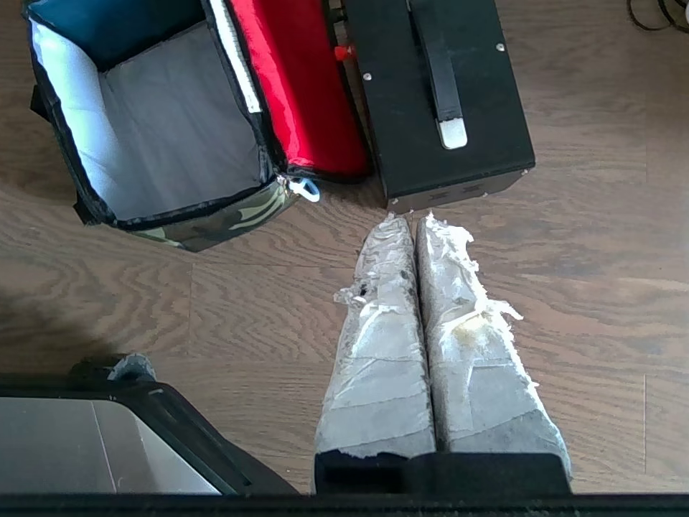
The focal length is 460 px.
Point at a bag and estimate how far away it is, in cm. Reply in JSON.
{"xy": [189, 94], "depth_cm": 64.6}
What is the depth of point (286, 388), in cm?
61.7
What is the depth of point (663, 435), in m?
0.60
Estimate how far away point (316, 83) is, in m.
0.60
